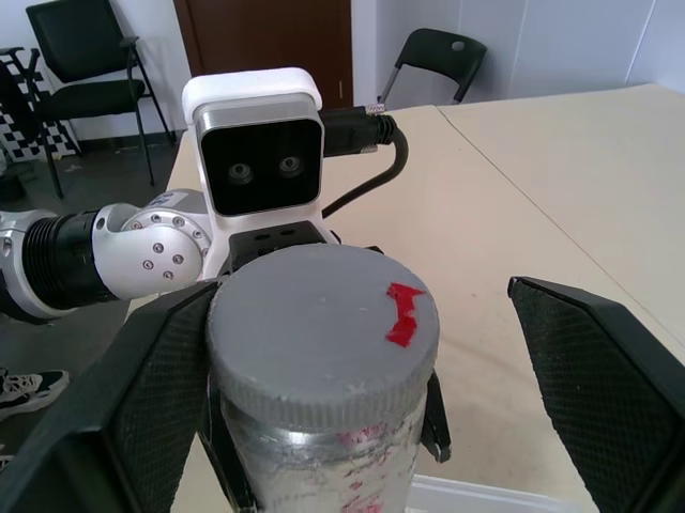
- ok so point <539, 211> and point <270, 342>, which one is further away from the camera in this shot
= point <539, 211>
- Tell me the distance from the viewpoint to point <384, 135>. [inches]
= 6.5
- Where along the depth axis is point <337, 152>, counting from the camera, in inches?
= 6.4
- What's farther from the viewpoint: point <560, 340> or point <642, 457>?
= point <560, 340>
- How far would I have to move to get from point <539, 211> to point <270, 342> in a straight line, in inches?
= 16.2
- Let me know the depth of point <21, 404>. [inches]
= 41.9
